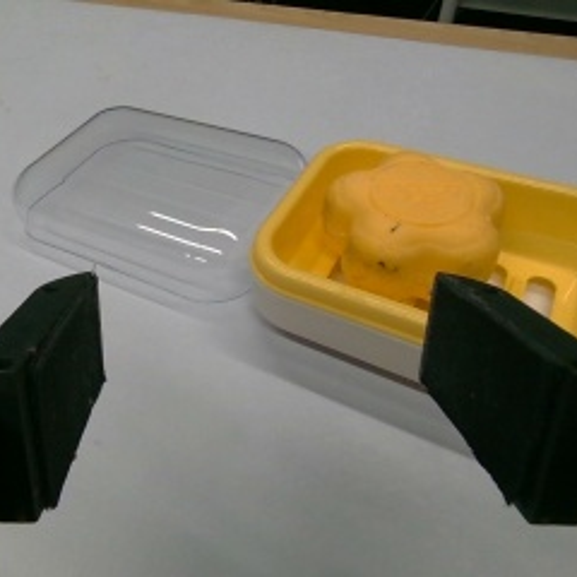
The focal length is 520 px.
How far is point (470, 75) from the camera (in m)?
0.332
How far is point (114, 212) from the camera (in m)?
0.266
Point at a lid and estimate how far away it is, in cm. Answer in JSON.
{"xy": [150, 195], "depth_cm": 27.3}
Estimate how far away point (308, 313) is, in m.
0.180
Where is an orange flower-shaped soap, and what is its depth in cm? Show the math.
Pixel: (412, 210)
Edges: (329, 201), (495, 256)
Apparent size = √((495 - 329)² + (256 - 201)²) = 175 px
True size ≈ 5.9 cm
Depth = focal length · true size / apparent size = 520 · 5.9 / 175 = 17.5 cm
